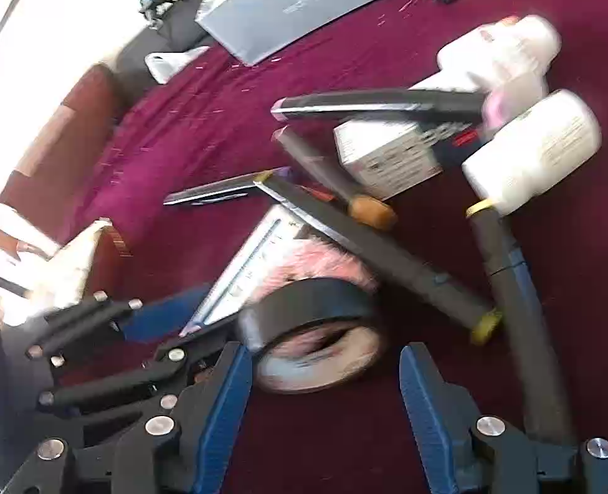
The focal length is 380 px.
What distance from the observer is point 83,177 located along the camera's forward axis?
4.700 feet

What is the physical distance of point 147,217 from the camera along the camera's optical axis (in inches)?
15.03

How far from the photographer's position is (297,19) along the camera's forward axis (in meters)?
0.376

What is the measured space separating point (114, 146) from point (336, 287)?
2.272 ft

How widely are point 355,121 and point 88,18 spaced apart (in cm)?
198.8

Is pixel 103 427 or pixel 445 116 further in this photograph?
pixel 445 116

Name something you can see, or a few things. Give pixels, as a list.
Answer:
- tape roll (318, 332)

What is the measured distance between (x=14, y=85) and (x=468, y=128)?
2.560 metres

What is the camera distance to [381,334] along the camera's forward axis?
138mm

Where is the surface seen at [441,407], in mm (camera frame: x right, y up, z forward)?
(32, -37, 80)

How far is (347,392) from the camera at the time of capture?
156 millimetres

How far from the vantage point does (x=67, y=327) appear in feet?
0.565

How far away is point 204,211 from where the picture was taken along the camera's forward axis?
0.312 metres

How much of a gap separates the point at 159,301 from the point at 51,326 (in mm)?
66

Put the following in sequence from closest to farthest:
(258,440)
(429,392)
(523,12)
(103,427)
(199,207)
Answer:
1. (429,392)
2. (103,427)
3. (258,440)
4. (523,12)
5. (199,207)

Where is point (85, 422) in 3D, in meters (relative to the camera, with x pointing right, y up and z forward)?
(-0.082, -0.064, 0.115)

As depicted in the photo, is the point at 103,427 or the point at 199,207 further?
the point at 199,207

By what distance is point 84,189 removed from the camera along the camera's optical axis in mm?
638
